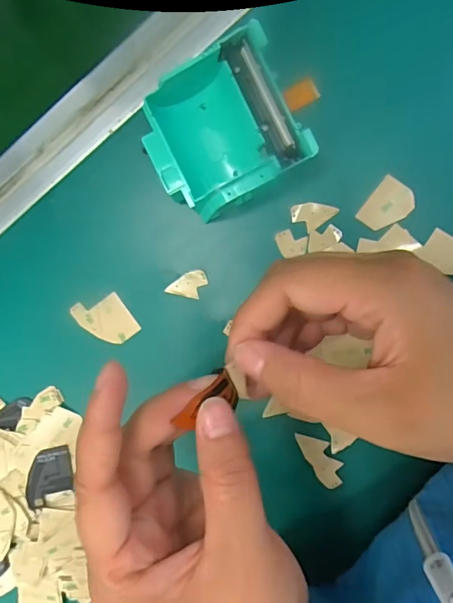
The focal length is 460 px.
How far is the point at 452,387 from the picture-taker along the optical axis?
0.152 metres

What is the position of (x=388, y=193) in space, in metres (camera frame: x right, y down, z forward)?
(0.092, -0.061, 0.261)

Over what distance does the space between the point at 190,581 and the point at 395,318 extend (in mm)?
122

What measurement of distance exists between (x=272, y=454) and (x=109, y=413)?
0.476 ft

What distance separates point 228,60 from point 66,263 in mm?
164

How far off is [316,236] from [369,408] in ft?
0.430

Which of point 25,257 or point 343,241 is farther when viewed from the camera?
point 25,257

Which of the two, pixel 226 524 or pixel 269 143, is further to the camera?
pixel 269 143

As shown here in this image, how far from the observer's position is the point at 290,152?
234 millimetres

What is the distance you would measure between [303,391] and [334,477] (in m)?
0.138

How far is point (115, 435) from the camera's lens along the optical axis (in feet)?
0.558

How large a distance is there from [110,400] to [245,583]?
8.1cm

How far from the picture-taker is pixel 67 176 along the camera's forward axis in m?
0.288

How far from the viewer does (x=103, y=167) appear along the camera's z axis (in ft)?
0.949

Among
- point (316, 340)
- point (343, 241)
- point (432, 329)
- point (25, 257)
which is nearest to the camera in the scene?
point (432, 329)

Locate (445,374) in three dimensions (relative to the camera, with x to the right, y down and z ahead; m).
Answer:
(0.073, 0.024, 0.152)

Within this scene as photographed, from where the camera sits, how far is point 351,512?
0.906 feet

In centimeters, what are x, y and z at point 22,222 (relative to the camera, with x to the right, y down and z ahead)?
(-13.1, -5.1, 29.6)

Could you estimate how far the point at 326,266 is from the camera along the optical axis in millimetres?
165

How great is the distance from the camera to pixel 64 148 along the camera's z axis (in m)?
0.287

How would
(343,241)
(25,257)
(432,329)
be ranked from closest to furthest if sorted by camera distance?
1. (432,329)
2. (343,241)
3. (25,257)

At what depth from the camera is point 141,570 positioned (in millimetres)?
171

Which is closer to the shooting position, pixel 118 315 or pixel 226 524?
pixel 226 524
